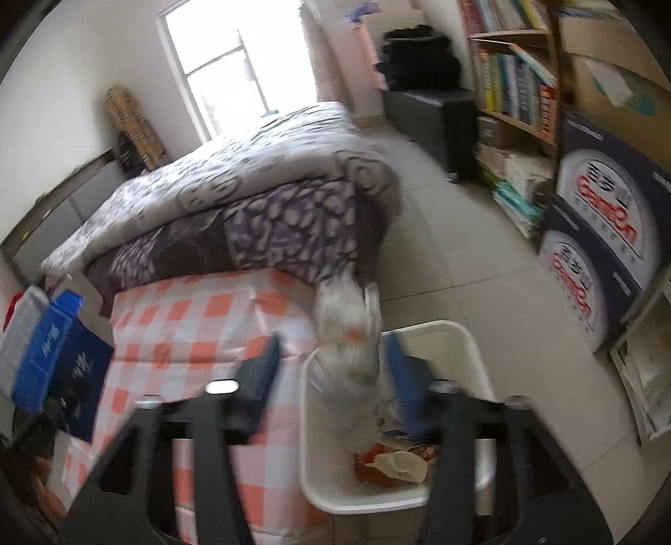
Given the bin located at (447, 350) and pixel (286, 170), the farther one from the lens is pixel (286, 170).
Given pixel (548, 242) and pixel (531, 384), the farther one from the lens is pixel (548, 242).
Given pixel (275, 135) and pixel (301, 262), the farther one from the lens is pixel (275, 135).
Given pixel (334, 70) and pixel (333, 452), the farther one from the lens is pixel (334, 70).
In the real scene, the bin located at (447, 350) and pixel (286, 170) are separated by 46.1 cm, point to point.
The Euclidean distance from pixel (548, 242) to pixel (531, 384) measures 40.4 cm.
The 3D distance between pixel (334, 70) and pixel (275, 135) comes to 141.9 cm.
